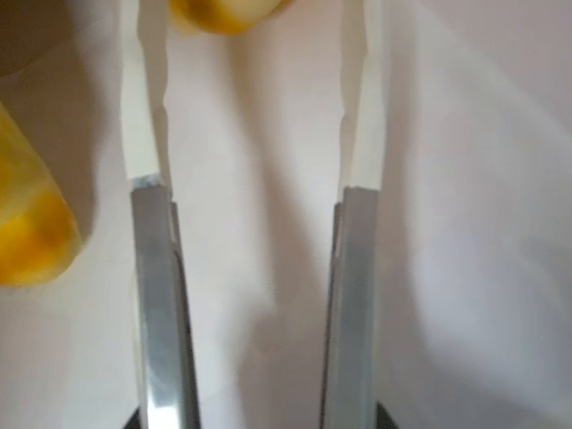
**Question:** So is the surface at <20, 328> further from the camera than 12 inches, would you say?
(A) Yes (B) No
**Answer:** B

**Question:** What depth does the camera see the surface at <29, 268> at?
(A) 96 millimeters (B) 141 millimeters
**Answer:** B

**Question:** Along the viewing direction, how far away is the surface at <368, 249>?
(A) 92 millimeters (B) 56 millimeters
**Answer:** A

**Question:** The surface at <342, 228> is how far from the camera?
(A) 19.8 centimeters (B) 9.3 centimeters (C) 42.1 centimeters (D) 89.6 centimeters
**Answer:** B

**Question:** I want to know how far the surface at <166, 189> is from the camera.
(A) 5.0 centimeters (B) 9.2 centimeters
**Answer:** B

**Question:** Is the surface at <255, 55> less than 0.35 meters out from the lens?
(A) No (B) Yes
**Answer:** B

